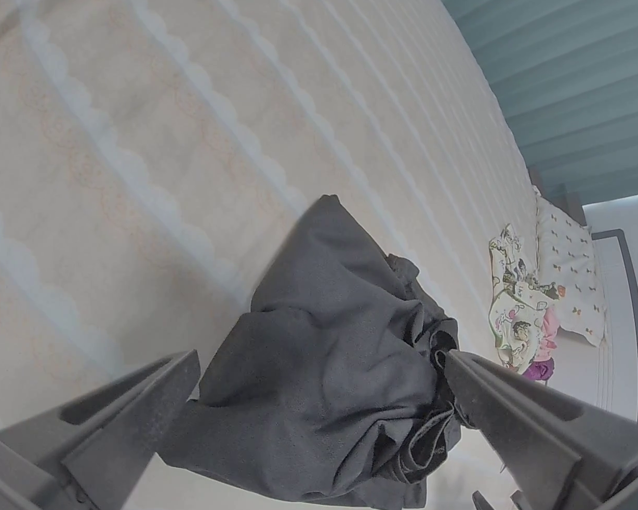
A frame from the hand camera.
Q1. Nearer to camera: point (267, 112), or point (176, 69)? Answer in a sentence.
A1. Of point (267, 112) and point (176, 69), the lower depth value goes to point (176, 69).

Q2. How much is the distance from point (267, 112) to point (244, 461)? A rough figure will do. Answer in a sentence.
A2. distance from point (267, 112) to point (244, 461) is roughly 0.24 meters

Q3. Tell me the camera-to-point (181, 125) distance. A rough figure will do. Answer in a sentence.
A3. Point (181, 125) is at a depth of 0.15 meters.

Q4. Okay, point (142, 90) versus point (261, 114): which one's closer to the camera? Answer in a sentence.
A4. In this photo, of point (142, 90) and point (261, 114), the one closer to the camera is point (142, 90).

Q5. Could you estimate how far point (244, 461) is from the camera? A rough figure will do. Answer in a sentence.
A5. From the viewpoint of this photo, point (244, 461) is 0.13 meters away.

